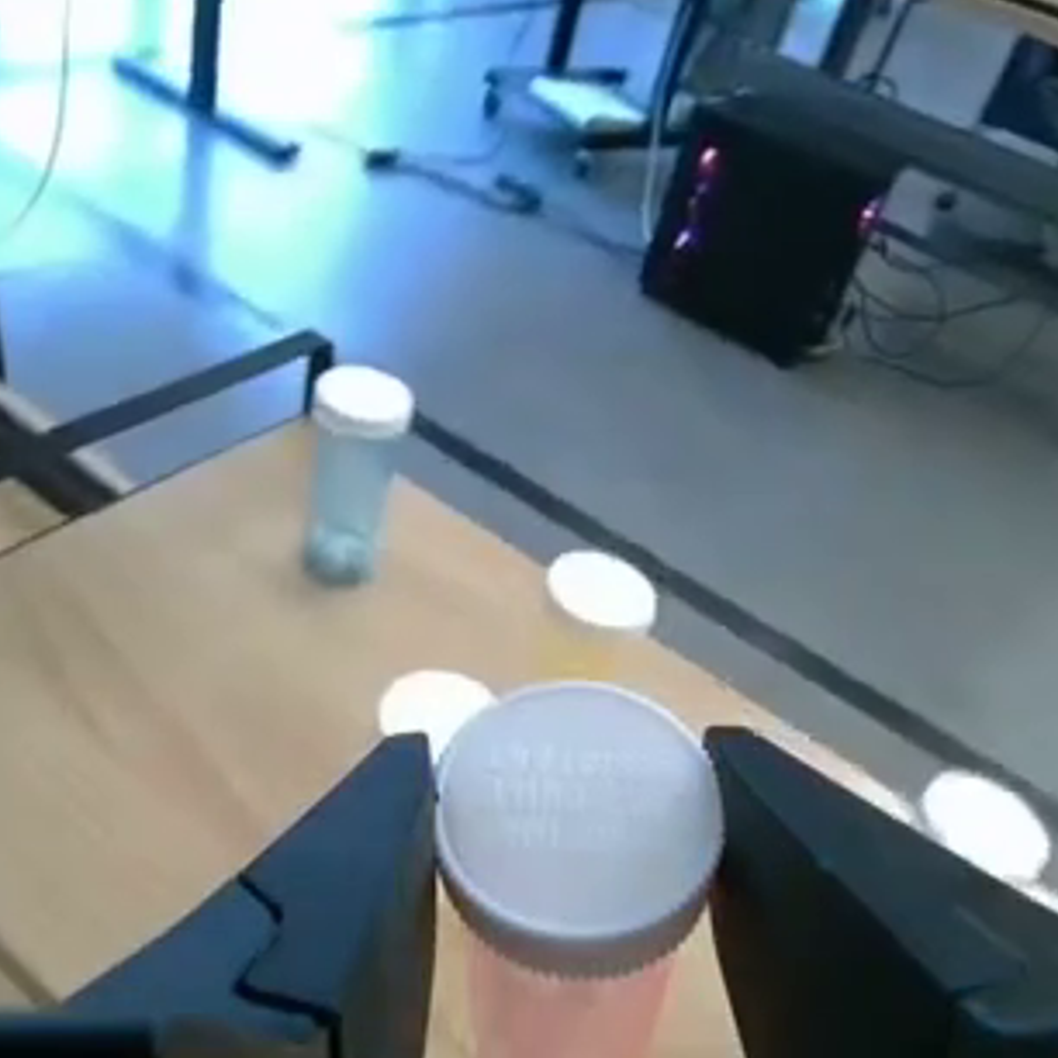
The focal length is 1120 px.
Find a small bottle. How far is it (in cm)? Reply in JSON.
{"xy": [361, 399], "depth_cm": 30.3}
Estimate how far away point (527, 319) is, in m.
2.647
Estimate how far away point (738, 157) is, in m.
2.596
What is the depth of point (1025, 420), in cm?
272.8
